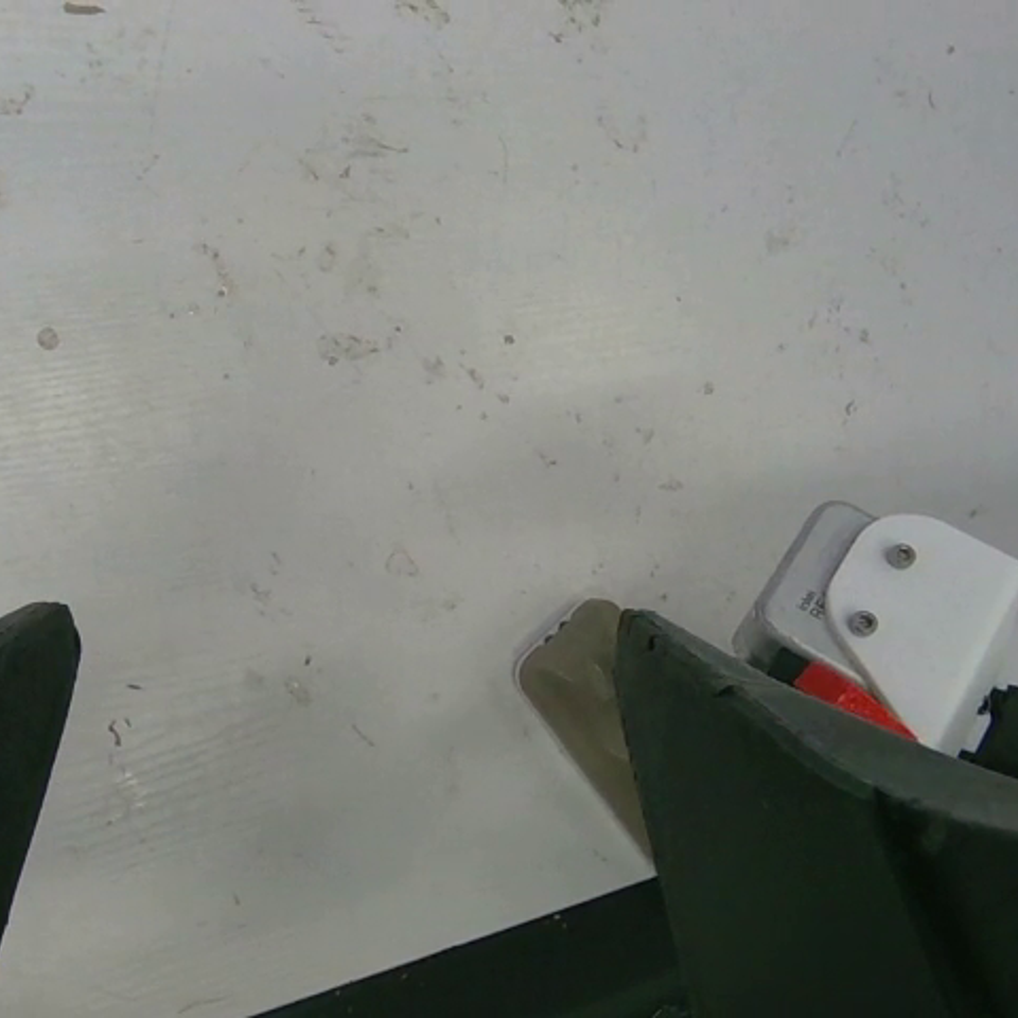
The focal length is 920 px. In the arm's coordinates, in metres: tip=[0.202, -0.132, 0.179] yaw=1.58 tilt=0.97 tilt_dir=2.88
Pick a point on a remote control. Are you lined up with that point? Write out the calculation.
Remote control: pixel (573, 654)
Where the gripper would land if lowered straight down: (183, 585)
Offset right in the picture ≈ 0.141 m
Offset up in the picture ≈ -0.025 m
Picture right, in the arm's axes = (cos(yaw), sin(yaw)) = (cos(1.58), sin(1.58)) = (-0.009, 1.000)
Picture up, in the arm's axes = (-sin(yaw), cos(yaw)) = (-1.000, -0.009)
Move = offset right · picture right + offset up · picture up = 0.141 · (-0.009, 1.000) + (-0.025) · (-1.000, -0.009) = (0.024, 0.141) m
Goal = tip + move = (0.202, -0.132) + (0.024, 0.141) = (0.226, 0.009) m
Length of the move = √(0.024² + 0.141²) = 0.143 m
Lined up (within 0.02 m)? 0.143 ≥ 0.02, so no
